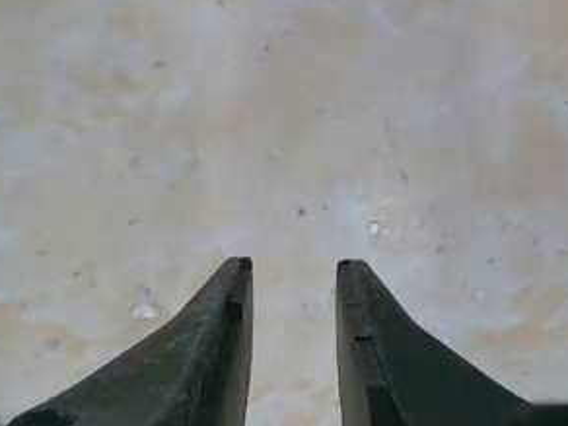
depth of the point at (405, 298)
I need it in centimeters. The camera is 27.2 cm from the point at (405, 298).
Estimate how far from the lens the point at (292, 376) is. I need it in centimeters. Close to 27.1 cm.
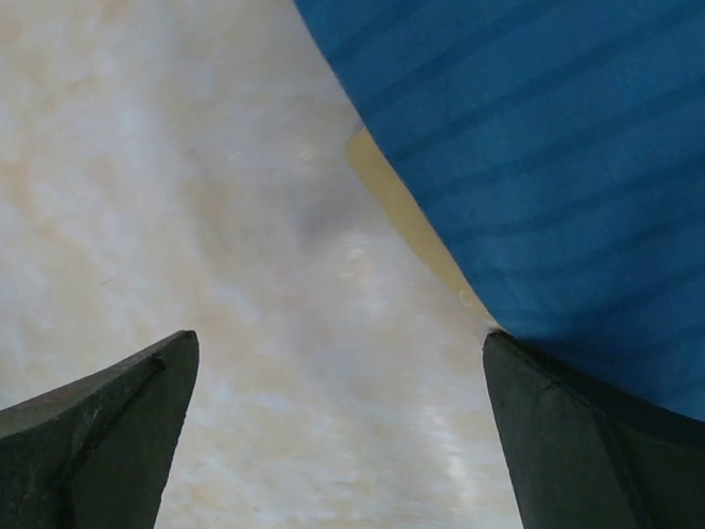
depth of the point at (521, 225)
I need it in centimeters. The camera is 11.2 cm from the point at (521, 225).
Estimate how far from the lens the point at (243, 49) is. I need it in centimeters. Close to 13.6 cm.
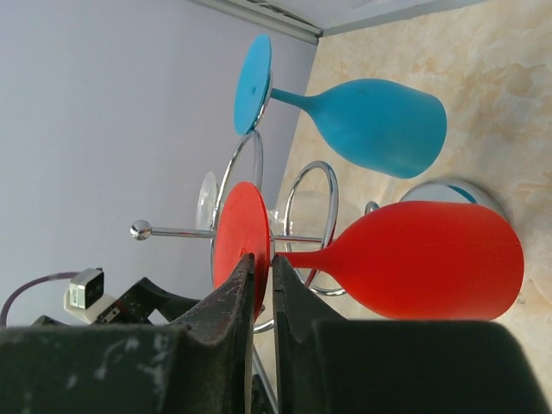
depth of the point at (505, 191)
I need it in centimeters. The camera is 30.5 cm from the point at (505, 191).
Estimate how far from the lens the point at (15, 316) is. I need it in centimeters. Close to 74.4 cm.
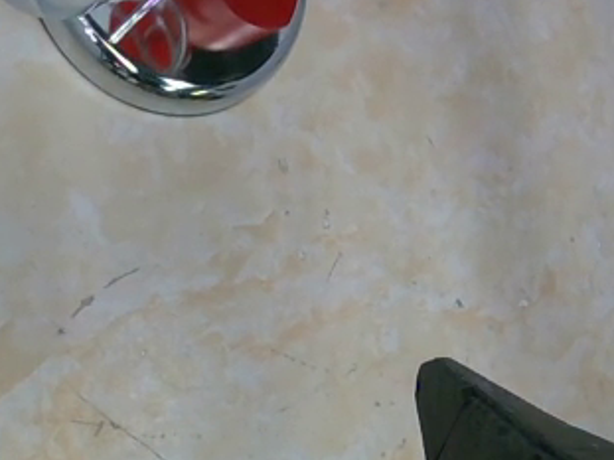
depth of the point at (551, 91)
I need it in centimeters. The camera is 53.7 cm from the point at (551, 91).
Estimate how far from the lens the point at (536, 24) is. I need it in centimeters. Close to 53.6 cm.
